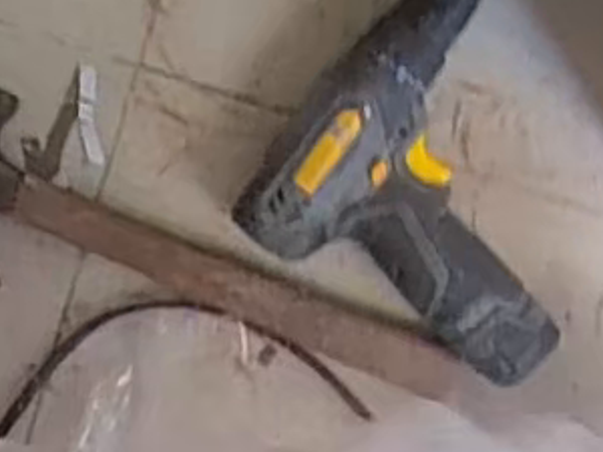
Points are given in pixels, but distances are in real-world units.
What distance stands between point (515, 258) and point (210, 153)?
188 mm

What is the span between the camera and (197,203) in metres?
0.686

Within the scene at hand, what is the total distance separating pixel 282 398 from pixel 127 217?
0.450 ft

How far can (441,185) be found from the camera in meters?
0.660

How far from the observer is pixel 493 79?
2.285 ft

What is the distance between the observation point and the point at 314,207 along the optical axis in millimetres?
649

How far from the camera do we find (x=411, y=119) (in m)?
0.648

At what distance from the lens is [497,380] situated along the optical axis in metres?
0.651

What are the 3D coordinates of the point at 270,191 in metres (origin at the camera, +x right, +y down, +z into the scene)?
(-0.017, -0.018, 0.650)

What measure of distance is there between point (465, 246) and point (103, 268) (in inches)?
8.15

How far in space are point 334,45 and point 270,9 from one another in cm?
4.2

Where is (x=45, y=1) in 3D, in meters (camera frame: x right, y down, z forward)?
(-0.146, -0.128, 0.693)

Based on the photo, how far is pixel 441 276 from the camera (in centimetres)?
64.7

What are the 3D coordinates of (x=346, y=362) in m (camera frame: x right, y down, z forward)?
(0.026, 0.079, 0.683)

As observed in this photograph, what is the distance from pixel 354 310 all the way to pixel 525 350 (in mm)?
100

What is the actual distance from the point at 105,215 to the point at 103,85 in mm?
75

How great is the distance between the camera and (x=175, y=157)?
0.687 meters

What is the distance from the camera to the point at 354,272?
2.252 feet
